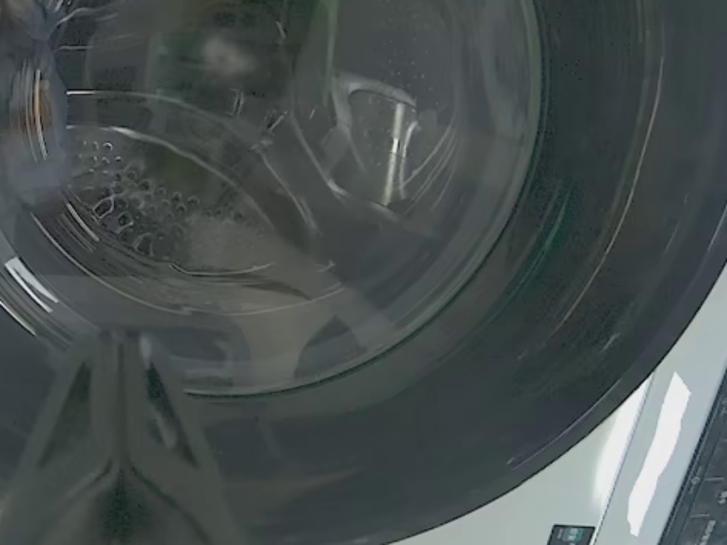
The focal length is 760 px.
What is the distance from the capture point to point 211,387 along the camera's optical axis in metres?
0.44

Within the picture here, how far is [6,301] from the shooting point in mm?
406

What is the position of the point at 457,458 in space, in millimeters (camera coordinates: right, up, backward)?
(47, -99, -431)

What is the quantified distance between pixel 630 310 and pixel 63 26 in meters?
0.33

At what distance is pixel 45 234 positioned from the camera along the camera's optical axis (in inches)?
17.42

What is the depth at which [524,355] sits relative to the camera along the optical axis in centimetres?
43.5

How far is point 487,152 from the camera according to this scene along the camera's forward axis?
0.42m

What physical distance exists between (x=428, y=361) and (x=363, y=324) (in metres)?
0.04

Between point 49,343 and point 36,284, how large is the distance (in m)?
0.04

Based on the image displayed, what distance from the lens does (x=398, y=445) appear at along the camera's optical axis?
1.418 ft

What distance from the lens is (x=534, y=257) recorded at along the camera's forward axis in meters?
0.43

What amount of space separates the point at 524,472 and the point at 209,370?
0.18 metres

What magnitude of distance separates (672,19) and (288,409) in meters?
0.27

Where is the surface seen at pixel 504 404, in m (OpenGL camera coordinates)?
(0.071, -0.070, -0.435)

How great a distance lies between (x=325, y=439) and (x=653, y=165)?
21.5 cm

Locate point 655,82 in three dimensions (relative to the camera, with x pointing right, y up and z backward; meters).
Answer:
(0.131, 0.089, -0.398)

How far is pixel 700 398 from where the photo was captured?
0.49 metres

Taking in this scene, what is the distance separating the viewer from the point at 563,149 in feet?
1.36
